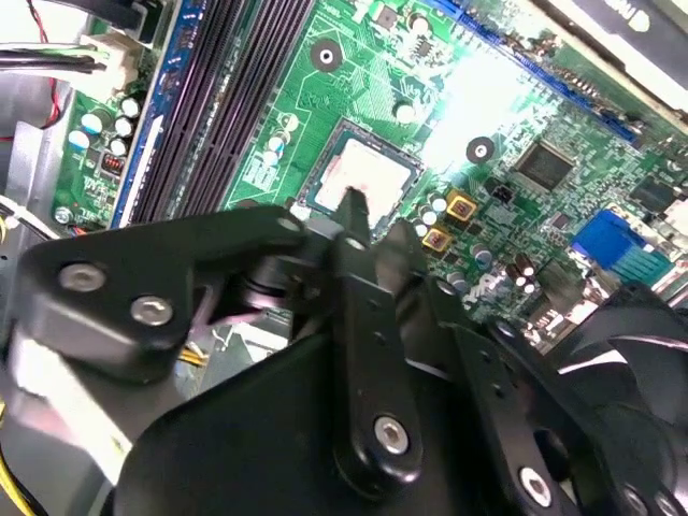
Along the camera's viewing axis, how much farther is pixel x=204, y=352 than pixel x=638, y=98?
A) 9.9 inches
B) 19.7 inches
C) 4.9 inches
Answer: C
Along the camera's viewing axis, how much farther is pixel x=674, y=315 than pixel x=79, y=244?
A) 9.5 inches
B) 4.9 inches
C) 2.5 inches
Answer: C
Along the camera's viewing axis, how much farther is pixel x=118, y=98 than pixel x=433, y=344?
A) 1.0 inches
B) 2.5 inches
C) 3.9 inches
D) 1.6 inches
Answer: B
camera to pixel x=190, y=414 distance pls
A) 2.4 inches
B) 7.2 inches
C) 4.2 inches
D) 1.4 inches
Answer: A
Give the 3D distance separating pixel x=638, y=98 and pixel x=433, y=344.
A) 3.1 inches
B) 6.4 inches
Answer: A
